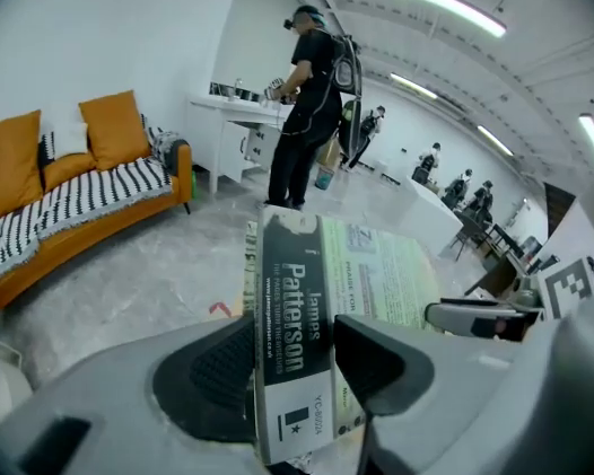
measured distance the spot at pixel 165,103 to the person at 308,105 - 1195 millimetres.
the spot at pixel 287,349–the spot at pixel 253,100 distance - 2716 millimetres.
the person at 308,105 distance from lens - 904 millimetres.
